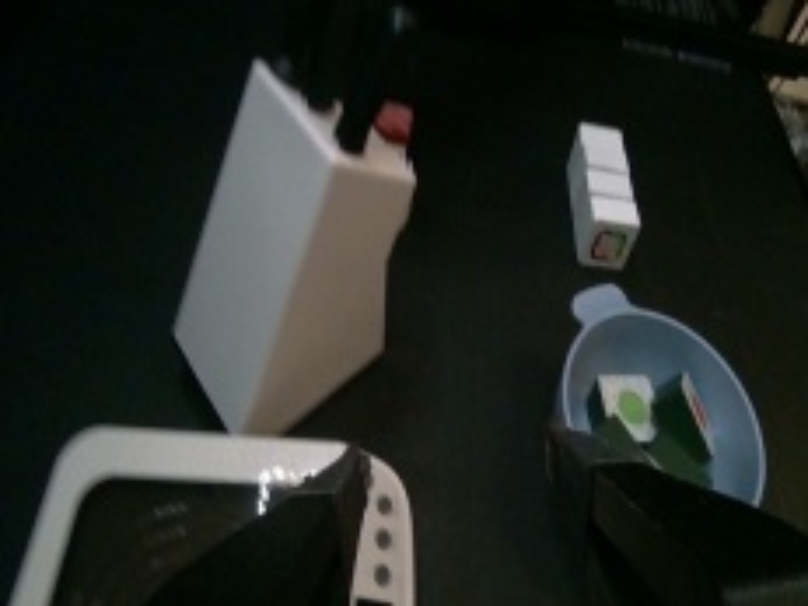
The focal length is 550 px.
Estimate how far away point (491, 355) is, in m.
0.380
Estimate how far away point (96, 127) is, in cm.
41.9
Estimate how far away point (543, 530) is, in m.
0.329
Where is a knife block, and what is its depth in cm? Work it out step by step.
Position in the image: (285, 295)
Endpoints: (205, 233), (385, 288)
Span in the image = √((385 - 205)² + (288 - 233)²) = 188 px
Actual span ≈ 10.0 cm
Distance = focal length · actual span / span in the image = 550 · 10.0 / 188 = 29.3 cm
